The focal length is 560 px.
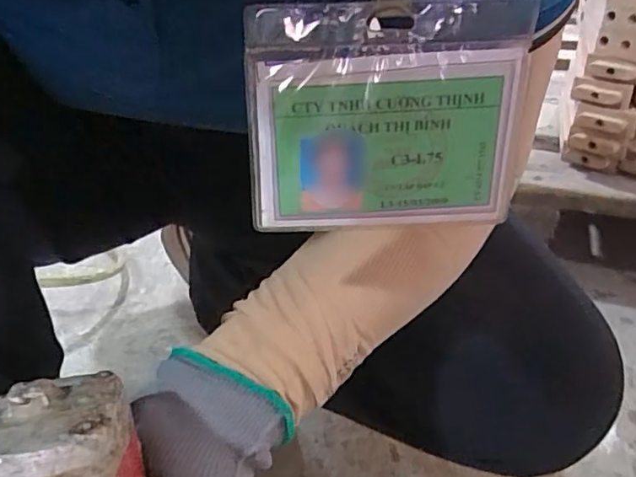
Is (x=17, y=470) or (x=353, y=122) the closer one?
(x=17, y=470)

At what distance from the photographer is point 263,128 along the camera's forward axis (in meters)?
0.205

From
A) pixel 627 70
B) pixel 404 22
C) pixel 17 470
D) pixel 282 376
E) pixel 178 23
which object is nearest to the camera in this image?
pixel 17 470

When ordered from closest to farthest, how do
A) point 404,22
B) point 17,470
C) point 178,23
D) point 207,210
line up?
point 17,470
point 404,22
point 178,23
point 207,210

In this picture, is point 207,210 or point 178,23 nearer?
point 178,23

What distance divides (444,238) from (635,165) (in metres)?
0.550

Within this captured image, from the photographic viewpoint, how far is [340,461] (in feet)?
1.621

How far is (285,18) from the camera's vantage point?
0.191 metres

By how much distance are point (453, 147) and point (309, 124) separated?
55 mm

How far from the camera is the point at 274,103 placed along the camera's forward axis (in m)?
0.201

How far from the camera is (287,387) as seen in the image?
24.1 centimetres

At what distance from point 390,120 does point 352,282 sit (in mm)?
89

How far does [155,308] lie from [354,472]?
33.5 cm

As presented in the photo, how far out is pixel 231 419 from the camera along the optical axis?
22.8 centimetres

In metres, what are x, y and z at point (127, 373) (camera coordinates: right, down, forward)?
(-0.199, 0.141, 0.587)

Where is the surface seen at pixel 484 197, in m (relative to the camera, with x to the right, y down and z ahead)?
(0.066, -0.016, 0.223)

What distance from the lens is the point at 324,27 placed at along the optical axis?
0.623 feet

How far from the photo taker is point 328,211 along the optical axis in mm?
220

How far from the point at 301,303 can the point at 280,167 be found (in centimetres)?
7.3

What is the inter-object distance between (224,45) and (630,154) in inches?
25.99

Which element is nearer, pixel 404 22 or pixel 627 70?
pixel 404 22

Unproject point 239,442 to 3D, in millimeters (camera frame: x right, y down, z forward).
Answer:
(-31, 82, 226)

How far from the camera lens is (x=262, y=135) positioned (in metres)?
0.206
